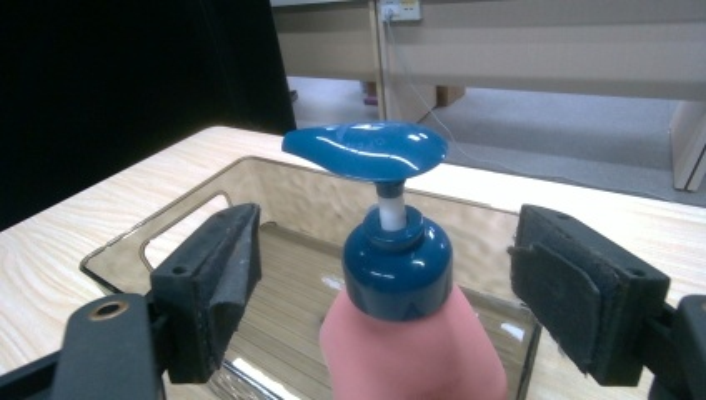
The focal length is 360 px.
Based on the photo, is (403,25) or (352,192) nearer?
(352,192)

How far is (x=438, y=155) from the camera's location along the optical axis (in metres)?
0.099

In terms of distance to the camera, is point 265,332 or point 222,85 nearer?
point 265,332

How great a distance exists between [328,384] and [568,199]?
0.270 m

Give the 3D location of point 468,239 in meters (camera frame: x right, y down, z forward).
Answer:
(0.080, 0.027, 0.248)

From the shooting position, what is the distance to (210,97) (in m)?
1.261

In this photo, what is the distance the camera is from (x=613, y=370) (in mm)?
69

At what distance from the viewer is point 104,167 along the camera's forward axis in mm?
933

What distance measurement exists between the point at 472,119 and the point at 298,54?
1.010 m

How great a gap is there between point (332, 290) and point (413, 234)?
187 mm

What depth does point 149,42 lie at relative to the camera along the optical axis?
1.003m

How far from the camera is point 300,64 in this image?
183.4 centimetres

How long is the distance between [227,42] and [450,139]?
1159 millimetres

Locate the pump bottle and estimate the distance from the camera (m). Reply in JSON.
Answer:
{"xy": [400, 275], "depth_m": 0.112}

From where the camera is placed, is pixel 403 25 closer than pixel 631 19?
No

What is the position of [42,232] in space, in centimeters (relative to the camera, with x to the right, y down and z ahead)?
(-35.9, 3.8, 41.6)

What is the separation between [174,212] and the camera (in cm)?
27.8

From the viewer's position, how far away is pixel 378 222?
117 millimetres
